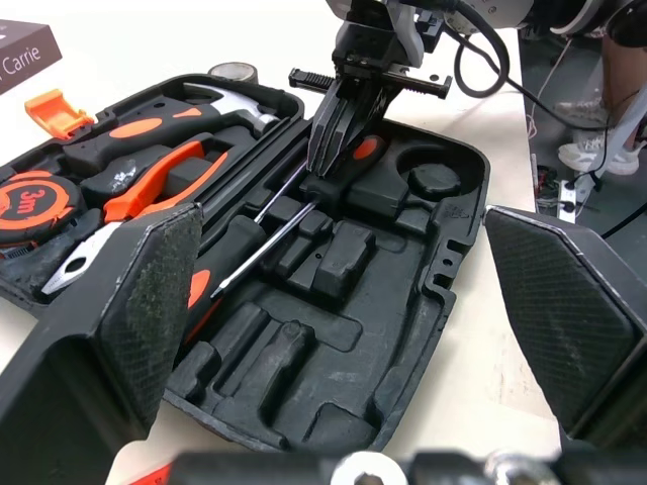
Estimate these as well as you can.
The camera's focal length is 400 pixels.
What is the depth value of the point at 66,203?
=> 8.8 inches
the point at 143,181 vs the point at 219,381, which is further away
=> the point at 143,181
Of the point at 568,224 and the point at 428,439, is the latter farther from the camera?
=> yes
